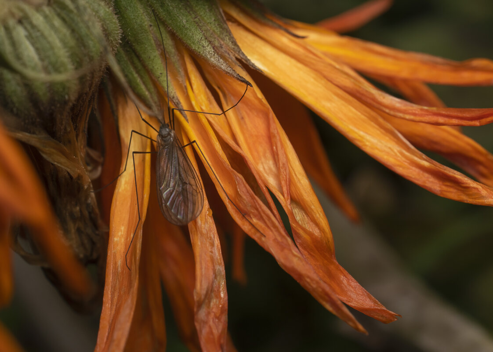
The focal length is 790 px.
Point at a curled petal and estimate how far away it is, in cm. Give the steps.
Pixel: (253, 205)
Edge pixels: (178, 92), (361, 331)
Apparent size = sqrt((361 - 178)**2 + (331 - 92)**2) = 301 px
True size ~ 2.4 cm
Distance from the camera = focal length * true size / apparent size = 790 * 2.4 / 301 = 6.3 cm
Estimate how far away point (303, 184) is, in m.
0.067
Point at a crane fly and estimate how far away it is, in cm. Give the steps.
Pixel: (175, 170)
Edge pixels: (157, 22), (177, 223)
Apparent size = sqrt((177 - 157)**2 + (223 - 22)**2) = 202 px
True size ~ 1.8 cm
Distance from the camera = focal length * true size / apparent size = 790 * 1.8 / 202 = 7.0 cm
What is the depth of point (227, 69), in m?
0.069
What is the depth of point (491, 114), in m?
0.068
